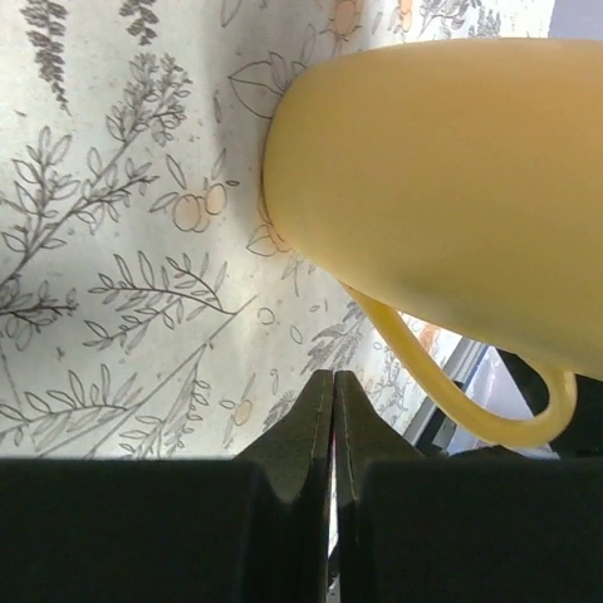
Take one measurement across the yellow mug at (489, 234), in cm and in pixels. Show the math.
True size ~ 11.3 cm
Opposite edges: (478, 437), (500, 39)
Size in the image = sqrt((500 - 478)**2 + (437 - 39)**2) = 399 px
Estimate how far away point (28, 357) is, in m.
0.103
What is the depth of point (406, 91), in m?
0.127
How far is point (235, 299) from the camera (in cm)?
15.9
